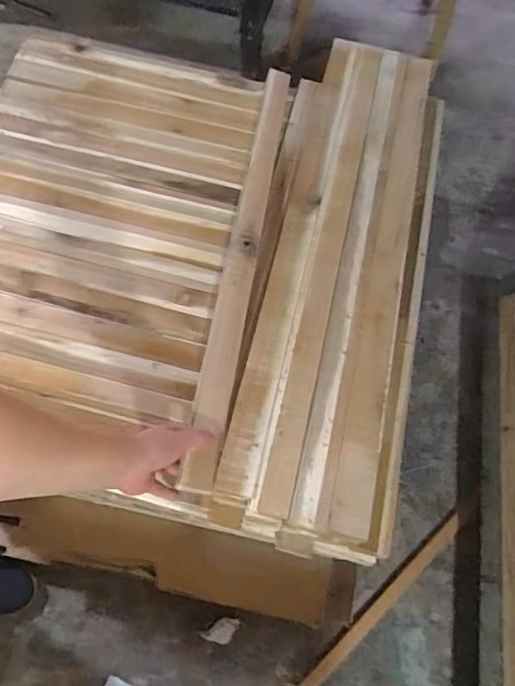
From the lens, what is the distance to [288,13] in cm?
171.2

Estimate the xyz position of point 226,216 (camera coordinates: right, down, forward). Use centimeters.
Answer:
(-5.0, -20.1, 82.9)

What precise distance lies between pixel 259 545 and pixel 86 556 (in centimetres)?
29.4

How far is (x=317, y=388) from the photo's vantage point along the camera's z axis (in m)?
0.60

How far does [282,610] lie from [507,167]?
1308 millimetres

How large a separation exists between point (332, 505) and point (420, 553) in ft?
1.85

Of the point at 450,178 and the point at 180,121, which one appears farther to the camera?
the point at 450,178

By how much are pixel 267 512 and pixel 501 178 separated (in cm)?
131.2

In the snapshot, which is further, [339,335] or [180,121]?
[180,121]

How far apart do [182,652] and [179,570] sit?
0.17 m

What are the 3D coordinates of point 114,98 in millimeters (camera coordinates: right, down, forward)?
(-253, -432, 922)

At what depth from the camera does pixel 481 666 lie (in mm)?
832

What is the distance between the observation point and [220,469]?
560mm

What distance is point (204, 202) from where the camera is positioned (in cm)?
84.2

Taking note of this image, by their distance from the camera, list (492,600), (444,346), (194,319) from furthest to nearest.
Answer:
1. (444,346)
2. (492,600)
3. (194,319)

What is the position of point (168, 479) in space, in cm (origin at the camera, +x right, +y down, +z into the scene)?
(-11.0, 16.8, 64.5)

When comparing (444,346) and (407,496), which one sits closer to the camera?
(407,496)

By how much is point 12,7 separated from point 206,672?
1.87m

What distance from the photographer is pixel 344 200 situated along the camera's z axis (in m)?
0.76

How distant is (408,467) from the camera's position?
3.567 feet

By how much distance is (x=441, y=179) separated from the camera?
57.67 inches

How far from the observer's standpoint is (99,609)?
948 mm

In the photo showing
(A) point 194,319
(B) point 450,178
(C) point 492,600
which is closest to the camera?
(A) point 194,319
